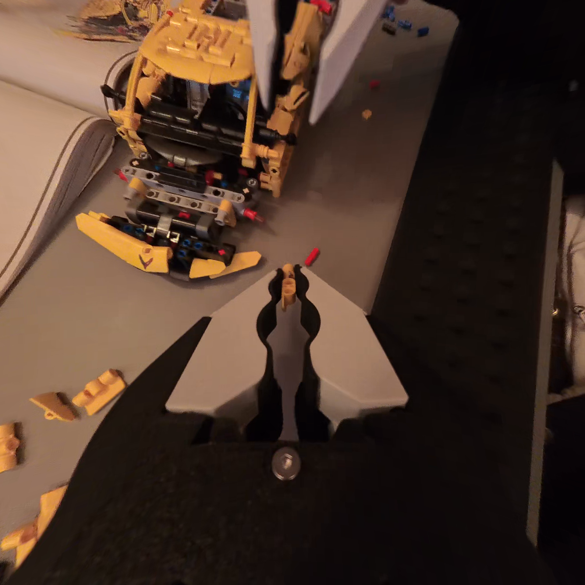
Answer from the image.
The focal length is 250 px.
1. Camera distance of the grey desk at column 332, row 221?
19.9cm
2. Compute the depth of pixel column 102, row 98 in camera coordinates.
19.0cm
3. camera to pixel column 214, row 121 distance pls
16.8cm
